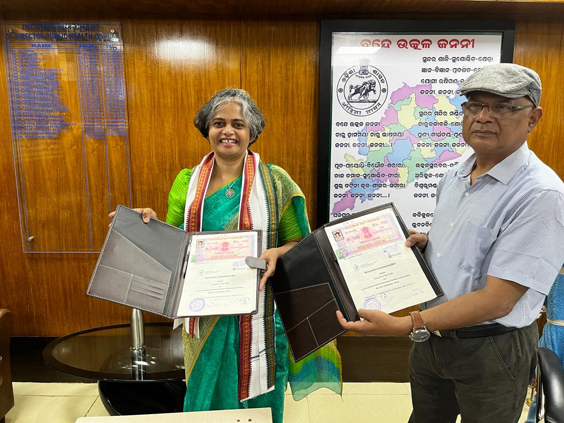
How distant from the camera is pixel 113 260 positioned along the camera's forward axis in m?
1.30

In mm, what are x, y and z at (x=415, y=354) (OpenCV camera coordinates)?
(492, 530, 1436)

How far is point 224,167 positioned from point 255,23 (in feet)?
4.01

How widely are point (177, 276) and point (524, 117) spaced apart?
118 centimetres

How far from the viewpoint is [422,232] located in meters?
2.62

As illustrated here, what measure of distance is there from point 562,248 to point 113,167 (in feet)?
7.89

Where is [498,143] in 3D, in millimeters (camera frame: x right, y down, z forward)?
(613, -193, 1101)

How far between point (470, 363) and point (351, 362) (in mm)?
1613

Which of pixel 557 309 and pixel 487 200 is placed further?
pixel 557 309

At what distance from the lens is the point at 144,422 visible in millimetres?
1152

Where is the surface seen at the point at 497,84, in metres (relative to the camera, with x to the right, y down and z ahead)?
(0.57, -0.34, 1.03)

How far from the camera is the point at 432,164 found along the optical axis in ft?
8.30

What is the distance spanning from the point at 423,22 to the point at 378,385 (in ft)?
7.61

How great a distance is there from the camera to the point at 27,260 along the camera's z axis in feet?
8.68

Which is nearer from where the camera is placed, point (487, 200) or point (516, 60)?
point (487, 200)

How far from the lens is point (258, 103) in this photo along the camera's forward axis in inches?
97.8

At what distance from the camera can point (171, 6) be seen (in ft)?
7.38

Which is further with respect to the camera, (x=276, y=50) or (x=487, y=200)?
(x=276, y=50)

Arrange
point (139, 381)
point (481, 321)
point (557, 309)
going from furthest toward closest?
1. point (139, 381)
2. point (557, 309)
3. point (481, 321)

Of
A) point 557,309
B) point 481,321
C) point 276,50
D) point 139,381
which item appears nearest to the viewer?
point 481,321

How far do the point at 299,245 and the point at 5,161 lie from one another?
2.23 m

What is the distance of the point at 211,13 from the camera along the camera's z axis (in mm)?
2359

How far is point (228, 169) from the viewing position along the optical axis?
1633 millimetres
